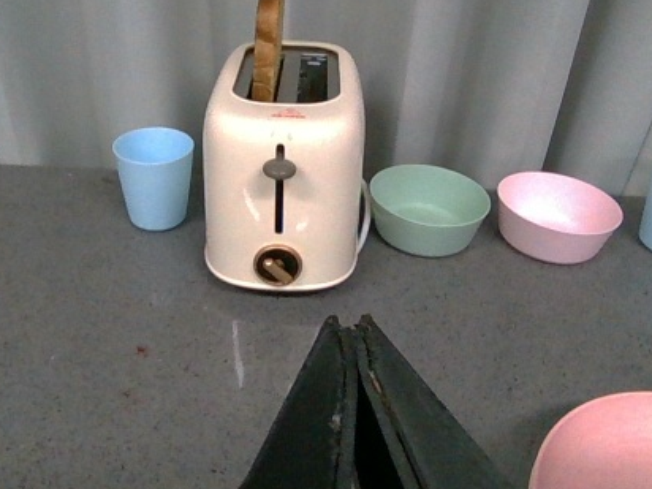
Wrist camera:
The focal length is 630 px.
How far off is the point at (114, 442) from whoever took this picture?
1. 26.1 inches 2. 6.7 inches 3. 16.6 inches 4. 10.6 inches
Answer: 3. 16.6 inches
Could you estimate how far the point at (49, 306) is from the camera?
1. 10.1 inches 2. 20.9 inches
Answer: 2. 20.9 inches
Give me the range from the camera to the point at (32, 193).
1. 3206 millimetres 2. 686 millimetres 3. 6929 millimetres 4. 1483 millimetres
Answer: 2. 686 millimetres
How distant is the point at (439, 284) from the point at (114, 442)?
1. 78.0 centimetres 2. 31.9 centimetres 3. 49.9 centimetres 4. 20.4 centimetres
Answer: 2. 31.9 centimetres
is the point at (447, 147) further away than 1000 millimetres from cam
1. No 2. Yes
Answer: 1. No
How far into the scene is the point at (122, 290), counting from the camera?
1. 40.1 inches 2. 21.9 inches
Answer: 2. 21.9 inches
